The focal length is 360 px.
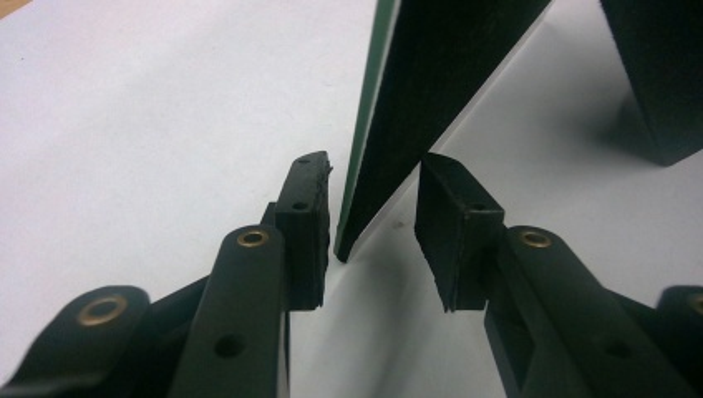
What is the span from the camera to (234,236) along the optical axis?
0.245 ft

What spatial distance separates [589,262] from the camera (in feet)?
0.378

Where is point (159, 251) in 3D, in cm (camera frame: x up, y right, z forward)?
(-1.9, -7.2, 13.4)

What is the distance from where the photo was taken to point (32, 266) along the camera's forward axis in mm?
137

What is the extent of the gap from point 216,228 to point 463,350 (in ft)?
0.316

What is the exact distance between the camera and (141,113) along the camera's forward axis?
0.175 meters

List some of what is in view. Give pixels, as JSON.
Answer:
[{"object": "dark panel", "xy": [431, 92]}]

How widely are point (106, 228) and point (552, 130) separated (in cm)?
18.3

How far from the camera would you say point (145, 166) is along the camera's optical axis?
0.516 ft

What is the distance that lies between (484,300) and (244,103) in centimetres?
13.8

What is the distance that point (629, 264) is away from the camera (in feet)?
0.372

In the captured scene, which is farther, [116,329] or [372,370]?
[372,370]

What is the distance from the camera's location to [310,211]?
77 millimetres

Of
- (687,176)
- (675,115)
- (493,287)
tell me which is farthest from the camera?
(687,176)

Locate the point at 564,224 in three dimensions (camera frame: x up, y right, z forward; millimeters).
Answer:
(-9, 73, 123)

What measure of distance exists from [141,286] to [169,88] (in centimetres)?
10.5

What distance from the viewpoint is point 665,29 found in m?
0.077

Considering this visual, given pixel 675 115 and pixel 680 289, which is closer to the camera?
pixel 680 289
